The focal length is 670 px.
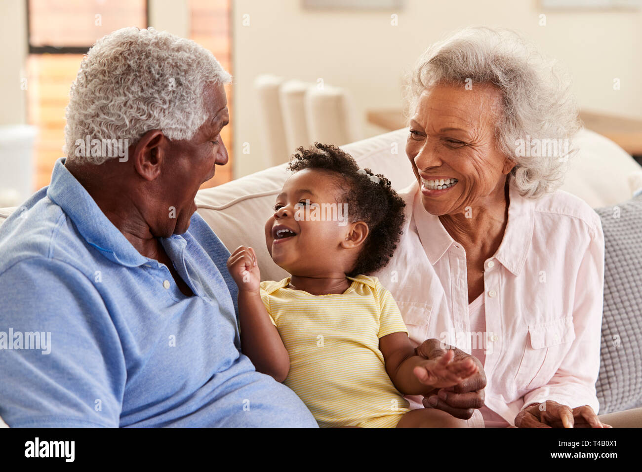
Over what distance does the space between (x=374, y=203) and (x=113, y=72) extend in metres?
0.65

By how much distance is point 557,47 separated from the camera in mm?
5469

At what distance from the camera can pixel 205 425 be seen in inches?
44.7

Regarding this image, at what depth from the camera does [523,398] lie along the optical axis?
1535mm

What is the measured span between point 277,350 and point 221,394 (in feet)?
0.54

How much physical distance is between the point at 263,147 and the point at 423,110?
12.5 feet

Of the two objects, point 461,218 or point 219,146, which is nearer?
point 219,146

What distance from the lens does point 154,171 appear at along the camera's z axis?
45.1 inches

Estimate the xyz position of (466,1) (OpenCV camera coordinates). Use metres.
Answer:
(1.17, -1.88, 5.36)

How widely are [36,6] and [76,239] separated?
486 cm

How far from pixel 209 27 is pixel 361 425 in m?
4.57

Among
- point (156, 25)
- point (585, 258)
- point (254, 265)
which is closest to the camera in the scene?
point (254, 265)

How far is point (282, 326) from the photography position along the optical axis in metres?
1.37

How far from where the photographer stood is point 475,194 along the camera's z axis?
153 cm

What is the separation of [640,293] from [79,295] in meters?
1.39

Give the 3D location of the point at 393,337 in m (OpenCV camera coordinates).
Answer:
(0.15, 0.21, 1.40)

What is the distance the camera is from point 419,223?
5.22 feet

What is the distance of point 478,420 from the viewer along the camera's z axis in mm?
1443

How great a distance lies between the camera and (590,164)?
7.16ft
